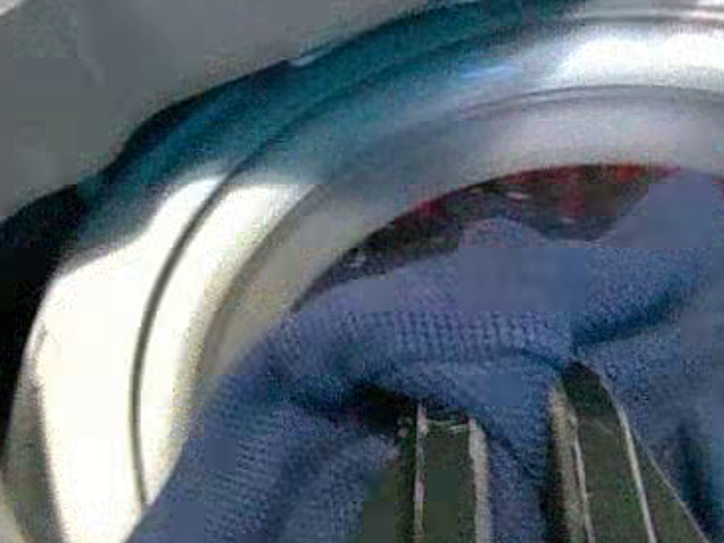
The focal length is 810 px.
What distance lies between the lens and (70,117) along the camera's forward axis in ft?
0.922

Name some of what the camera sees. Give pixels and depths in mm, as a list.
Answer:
- blue garment [711, 401]: 99 mm
- washing machine drum [159, 320]: 341 mm

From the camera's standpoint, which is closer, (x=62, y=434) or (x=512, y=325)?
(x=512, y=325)

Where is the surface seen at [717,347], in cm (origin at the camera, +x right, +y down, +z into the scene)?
(4.8, 1.0, 10.6)

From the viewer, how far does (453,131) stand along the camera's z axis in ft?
1.373

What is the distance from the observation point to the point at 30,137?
27.5 centimetres

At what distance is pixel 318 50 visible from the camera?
383 millimetres

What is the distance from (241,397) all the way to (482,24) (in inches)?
13.29

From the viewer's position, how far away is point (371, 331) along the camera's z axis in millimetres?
94

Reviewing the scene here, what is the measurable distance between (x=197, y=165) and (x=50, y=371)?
0.116 meters

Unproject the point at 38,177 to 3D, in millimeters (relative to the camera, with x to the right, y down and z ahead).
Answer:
(-112, -33, 287)

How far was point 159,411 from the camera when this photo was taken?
318 millimetres

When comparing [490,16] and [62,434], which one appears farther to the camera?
[490,16]

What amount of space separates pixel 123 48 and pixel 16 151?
0.049 metres

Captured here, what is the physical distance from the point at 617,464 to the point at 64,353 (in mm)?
273

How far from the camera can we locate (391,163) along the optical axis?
0.411 m

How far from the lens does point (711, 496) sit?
0.297 feet

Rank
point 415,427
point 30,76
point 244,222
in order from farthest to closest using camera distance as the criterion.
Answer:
point 244,222 > point 30,76 > point 415,427
